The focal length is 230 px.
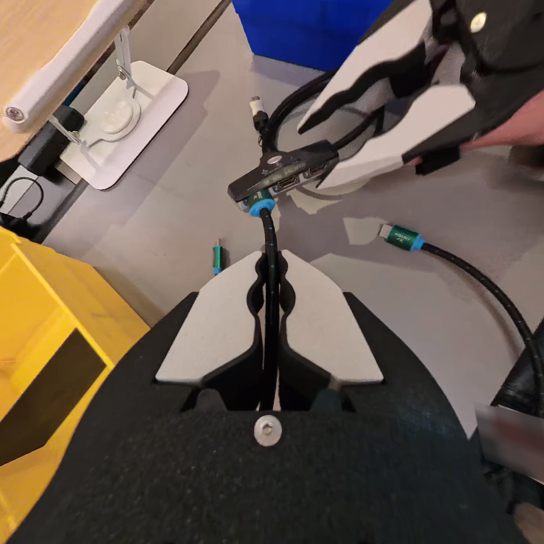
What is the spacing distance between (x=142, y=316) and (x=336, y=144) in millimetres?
325

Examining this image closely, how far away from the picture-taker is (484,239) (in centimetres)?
22.5

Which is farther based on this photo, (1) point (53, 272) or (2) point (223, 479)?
(1) point (53, 272)

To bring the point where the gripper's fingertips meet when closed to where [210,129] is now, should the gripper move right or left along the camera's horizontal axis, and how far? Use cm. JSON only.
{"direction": "left", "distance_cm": 8.9}

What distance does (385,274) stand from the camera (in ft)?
0.786

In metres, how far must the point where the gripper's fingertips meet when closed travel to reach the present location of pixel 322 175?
0.094

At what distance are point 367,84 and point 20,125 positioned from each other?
327 millimetres

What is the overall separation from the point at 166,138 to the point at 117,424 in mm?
407

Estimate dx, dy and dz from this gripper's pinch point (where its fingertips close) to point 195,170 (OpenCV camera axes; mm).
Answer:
(-108, -135, 185)

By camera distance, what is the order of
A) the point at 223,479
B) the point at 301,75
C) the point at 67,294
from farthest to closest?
the point at 301,75
the point at 67,294
the point at 223,479

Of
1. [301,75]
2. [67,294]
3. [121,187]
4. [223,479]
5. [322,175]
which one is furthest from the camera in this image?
[121,187]

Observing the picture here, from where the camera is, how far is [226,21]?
1.250 ft

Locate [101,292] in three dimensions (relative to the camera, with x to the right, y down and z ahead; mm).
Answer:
(-206, 25, 276)

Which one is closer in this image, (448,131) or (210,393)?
(210,393)

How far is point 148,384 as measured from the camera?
2.42 inches

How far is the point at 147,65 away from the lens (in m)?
0.399

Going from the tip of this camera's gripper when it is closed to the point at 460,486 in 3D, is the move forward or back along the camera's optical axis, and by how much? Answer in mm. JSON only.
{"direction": "back", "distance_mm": 99}

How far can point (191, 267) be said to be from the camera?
0.967 feet

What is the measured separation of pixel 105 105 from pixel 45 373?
17.08 inches

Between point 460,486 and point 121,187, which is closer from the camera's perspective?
point 460,486

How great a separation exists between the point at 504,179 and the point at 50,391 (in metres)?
0.517

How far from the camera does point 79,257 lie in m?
0.342

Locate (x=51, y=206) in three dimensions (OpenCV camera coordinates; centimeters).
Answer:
(-36.8, -10.9, 38.1)

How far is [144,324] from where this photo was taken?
28.5 centimetres

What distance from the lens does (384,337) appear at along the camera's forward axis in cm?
7.5

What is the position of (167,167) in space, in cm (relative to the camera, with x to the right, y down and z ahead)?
(-15.6, -15.6, 34.1)

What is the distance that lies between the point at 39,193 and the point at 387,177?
0.551 meters
